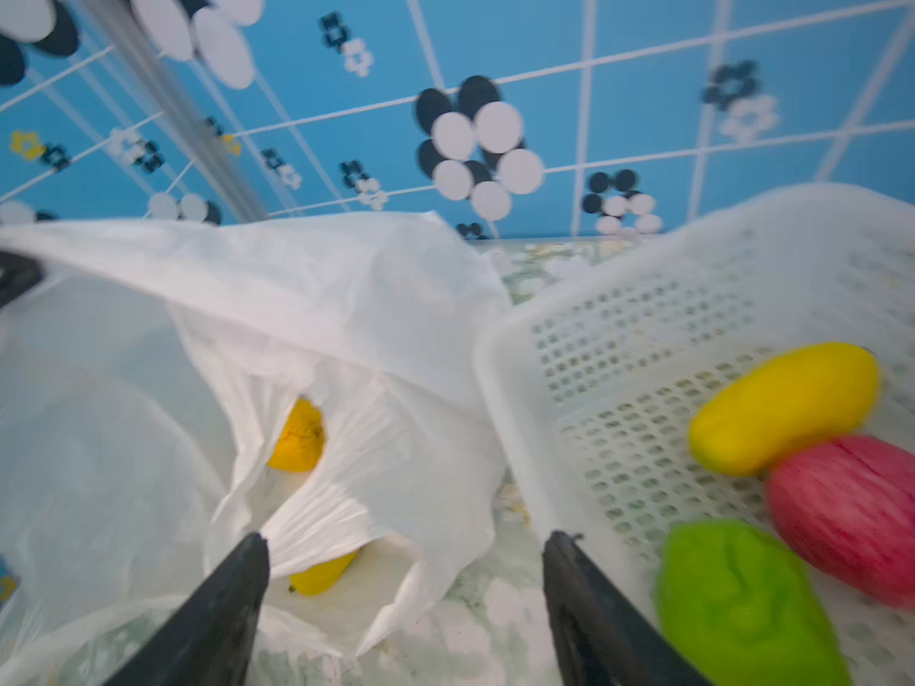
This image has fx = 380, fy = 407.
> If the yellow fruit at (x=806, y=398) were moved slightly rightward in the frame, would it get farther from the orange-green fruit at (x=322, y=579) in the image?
yes
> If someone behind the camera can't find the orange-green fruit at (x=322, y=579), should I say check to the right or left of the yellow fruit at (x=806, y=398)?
left
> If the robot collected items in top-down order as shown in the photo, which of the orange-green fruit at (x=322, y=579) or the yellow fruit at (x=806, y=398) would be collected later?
the orange-green fruit
